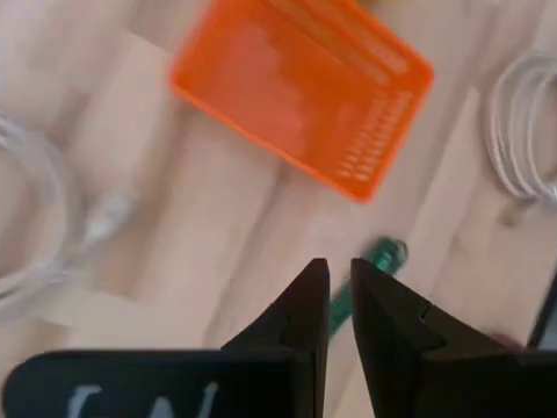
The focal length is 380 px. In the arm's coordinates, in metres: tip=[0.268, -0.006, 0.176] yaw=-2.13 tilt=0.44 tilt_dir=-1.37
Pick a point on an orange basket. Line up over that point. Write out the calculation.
Orange basket: pixel (295, 69)
Spot straight below the gripper: (241, 225)
Gap right in the picture ≈ 0.042 m
Gap up in the picture ≈ 0.122 m
Picture right, in the arm's axes = (cos(yaw), sin(yaw)) = (cos(-2.13), sin(-2.13)) = (-0.531, -0.848)
Picture up, in the arm's axes = (-sin(yaw), cos(yaw)) = (0.848, -0.531)
Move = gap right · picture right + gap up · picture up = 0.042 · (-0.531, -0.848) + 0.122 · (0.848, -0.531) = (0.081, -0.100) m
Target = tip + move = (0.268, -0.006) + (0.081, -0.100) = (0.349, -0.106) m
Distance to move = √(0.081² + (-0.100)²) = 0.129 m
Lined up before the move (within 0.02 m)? 0.129 ≥ 0.02, so no
